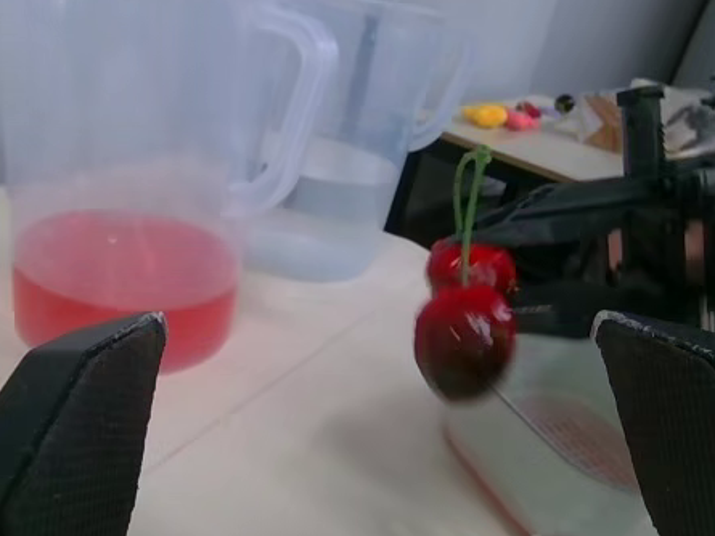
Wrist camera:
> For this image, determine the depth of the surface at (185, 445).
Relative to the camera, the surface at (185, 445) sits at a depth of 14.8 inches.
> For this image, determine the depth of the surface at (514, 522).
Relative to the camera, the surface at (514, 522) sits at a depth of 15.0 inches.
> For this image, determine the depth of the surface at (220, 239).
Relative to the camera, the surface at (220, 239) sits at a depth of 16.2 inches.
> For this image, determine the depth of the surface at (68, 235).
Relative to the camera, the surface at (68, 235) sits at a depth of 14.8 inches.
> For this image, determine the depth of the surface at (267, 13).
Relative to the camera, the surface at (267, 13) sits at a depth of 13.8 inches.
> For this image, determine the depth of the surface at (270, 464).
Relative to the camera, the surface at (270, 464) sits at a depth of 14.9 inches.
